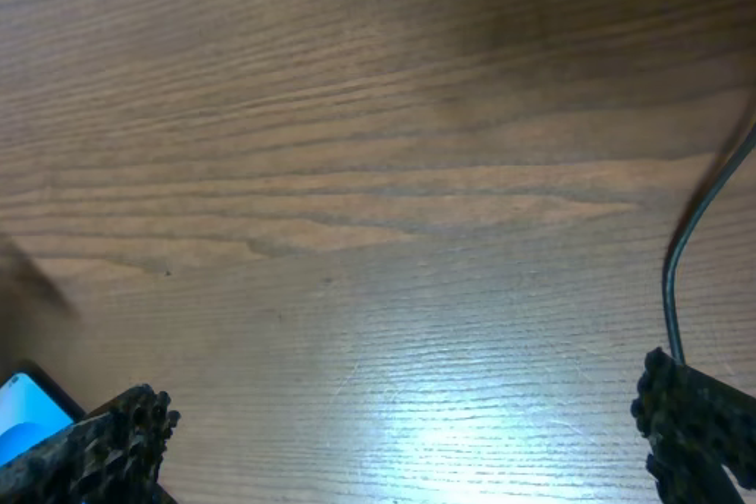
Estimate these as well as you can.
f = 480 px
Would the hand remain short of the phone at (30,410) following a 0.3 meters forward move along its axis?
No.

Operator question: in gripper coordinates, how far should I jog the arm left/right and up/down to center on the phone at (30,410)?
0.241 meters left, 0.168 meters down.

